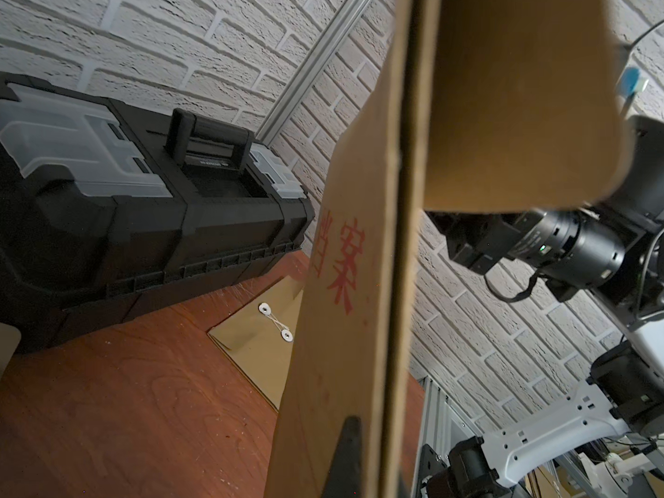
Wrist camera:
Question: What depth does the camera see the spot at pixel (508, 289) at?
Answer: around 70.9cm

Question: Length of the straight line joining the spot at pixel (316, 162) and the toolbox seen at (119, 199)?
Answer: around 57.1cm

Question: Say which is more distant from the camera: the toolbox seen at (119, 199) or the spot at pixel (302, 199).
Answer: the spot at pixel (302, 199)

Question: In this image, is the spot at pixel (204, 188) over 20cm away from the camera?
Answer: yes

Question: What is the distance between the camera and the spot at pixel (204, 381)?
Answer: around 43.8cm

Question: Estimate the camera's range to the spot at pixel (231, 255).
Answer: around 45.8cm

